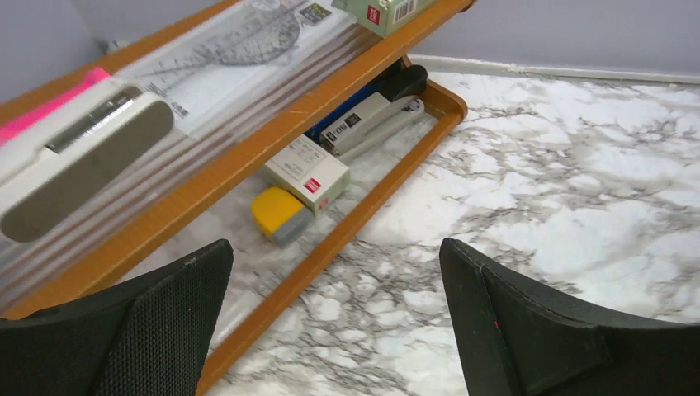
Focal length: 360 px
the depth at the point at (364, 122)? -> approx. 38.3 cm
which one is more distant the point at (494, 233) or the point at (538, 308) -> the point at (494, 233)
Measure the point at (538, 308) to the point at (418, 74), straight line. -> approx. 36.9 cm
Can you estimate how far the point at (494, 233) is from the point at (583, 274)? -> approx. 9.9 cm
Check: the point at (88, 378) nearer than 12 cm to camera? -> yes
